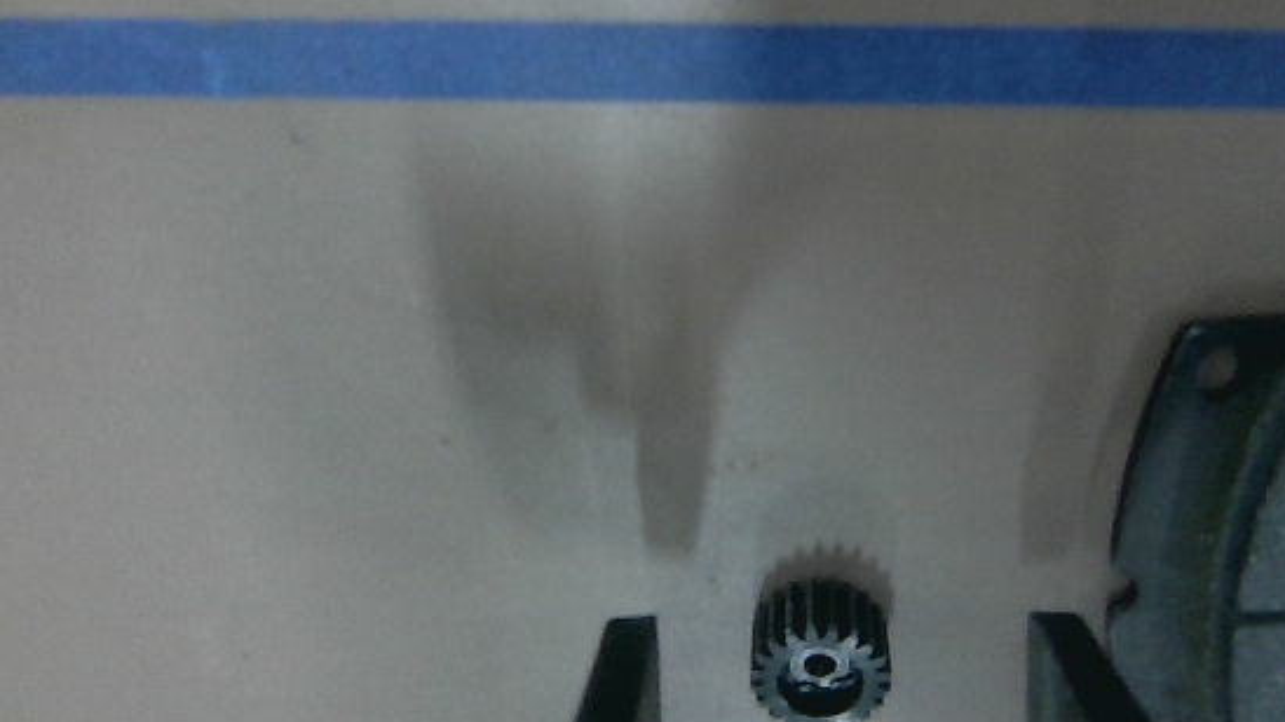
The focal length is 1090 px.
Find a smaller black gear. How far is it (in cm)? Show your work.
Position in the image: (821, 655)
Edges: (753, 655), (889, 655)
Span in pixels = 889 − 753 = 136 px
Real span ≈ 2.1 cm
Distance from the camera = focal length × real span ÷ span in pixels = 1090 × 2.1 ÷ 136 = 16.8 cm
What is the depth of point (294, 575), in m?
0.172
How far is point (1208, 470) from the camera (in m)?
0.153
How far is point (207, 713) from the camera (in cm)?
18.4
